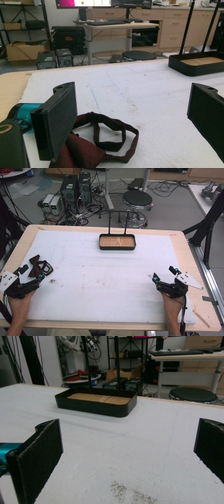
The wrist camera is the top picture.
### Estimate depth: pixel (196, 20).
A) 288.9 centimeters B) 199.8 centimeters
A

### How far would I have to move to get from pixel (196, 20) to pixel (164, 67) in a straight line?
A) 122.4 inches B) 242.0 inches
A

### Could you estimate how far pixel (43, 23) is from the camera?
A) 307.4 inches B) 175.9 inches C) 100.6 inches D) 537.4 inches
C

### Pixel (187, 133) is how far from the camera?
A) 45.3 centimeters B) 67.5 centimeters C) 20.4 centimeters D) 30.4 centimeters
C

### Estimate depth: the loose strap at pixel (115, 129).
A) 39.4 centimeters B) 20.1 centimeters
B

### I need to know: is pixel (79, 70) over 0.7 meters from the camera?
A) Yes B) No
B

